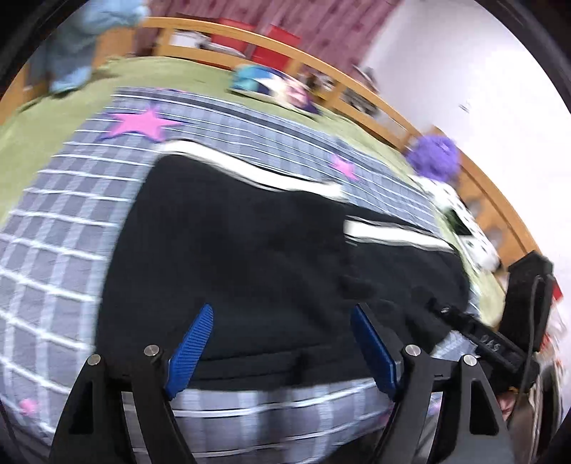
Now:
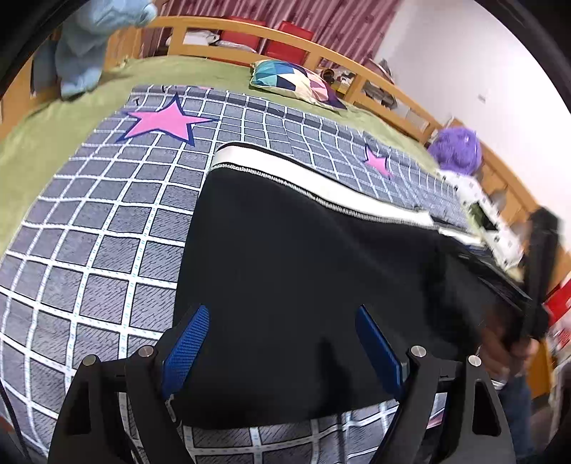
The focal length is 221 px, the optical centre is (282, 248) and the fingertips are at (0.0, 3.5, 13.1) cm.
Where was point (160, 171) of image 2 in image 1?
[133, 170]
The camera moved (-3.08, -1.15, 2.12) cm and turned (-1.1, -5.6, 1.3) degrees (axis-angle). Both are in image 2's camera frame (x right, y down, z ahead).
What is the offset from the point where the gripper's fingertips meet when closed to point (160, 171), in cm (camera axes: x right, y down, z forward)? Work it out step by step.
In image 1: (133, 170)
Lens distortion: too large to triangulate
Depth by eye ≈ 21.6 cm
Right of the camera ≈ -14.1 cm
Down from the camera ≈ -9.0 cm
Offset = (right, down, depth) - fingertips = (-14.1, -9.0, 21.6) - (0.0, 3.5, 13.1) = (-14.1, -12.5, 8.5) cm
Between the fingers? no
